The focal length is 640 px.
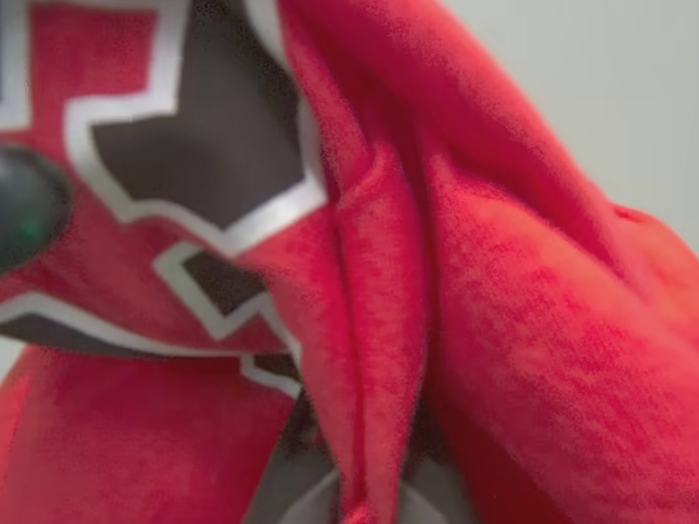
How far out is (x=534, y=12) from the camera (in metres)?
0.643

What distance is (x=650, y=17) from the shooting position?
0.593 m

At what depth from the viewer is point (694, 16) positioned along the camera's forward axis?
1.886ft

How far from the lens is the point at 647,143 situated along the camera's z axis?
63.2 cm

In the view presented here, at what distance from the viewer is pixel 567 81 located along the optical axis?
65.2 cm

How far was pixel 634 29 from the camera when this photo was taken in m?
0.603

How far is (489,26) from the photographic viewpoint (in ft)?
2.196

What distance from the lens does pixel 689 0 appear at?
57.4cm
